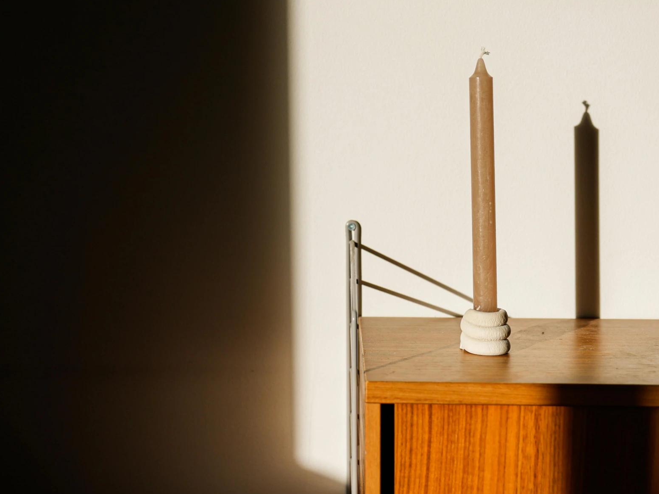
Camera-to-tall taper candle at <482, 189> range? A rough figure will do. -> roughly 24 inches
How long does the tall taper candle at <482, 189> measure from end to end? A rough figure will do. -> roughly 9 inches
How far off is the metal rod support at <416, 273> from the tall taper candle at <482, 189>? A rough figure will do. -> roughly 8 inches
